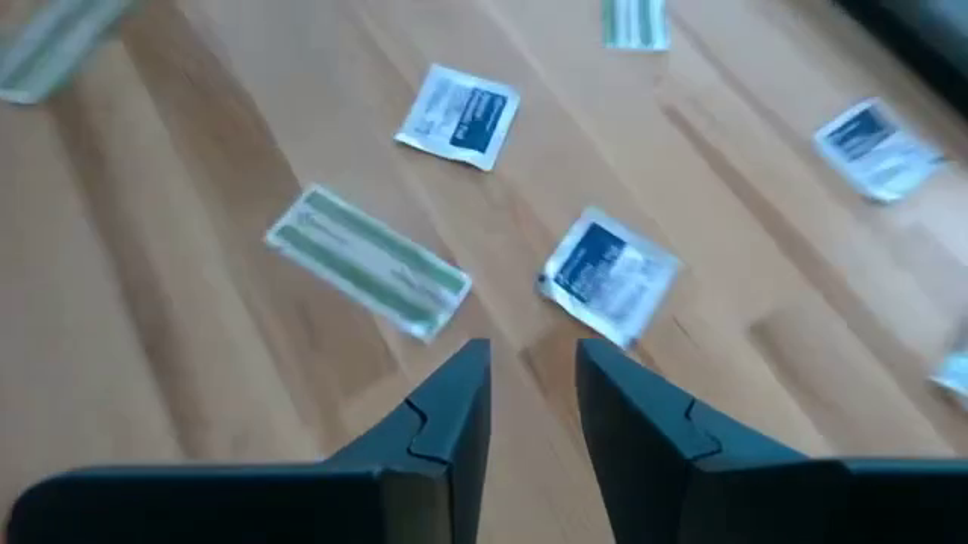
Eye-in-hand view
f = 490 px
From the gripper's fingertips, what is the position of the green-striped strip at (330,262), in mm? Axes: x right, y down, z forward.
(-84, -24, 108)

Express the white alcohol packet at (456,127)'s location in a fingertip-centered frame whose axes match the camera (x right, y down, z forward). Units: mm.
(-30, -92, 137)

